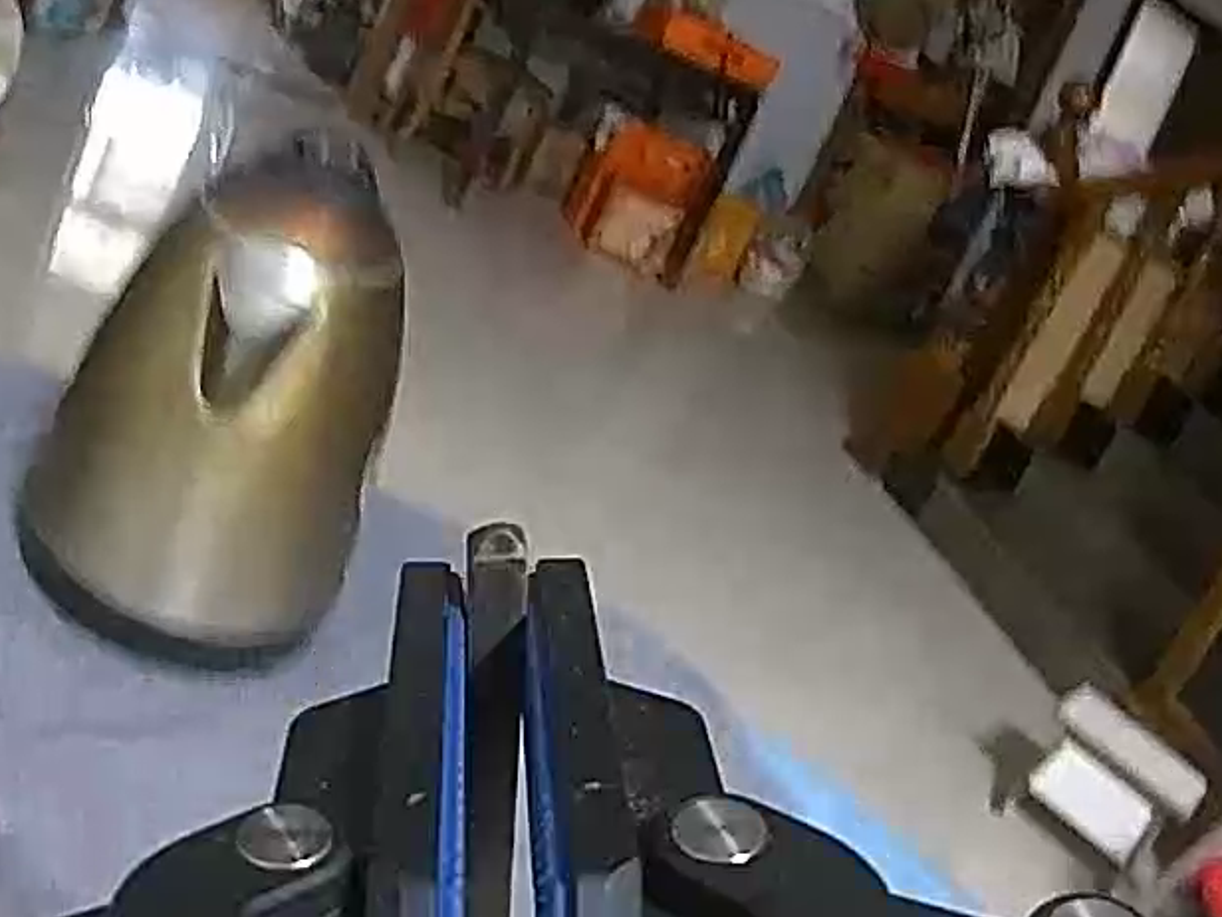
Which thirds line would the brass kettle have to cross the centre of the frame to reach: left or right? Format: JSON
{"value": "right"}
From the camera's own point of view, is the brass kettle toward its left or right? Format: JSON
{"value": "left"}
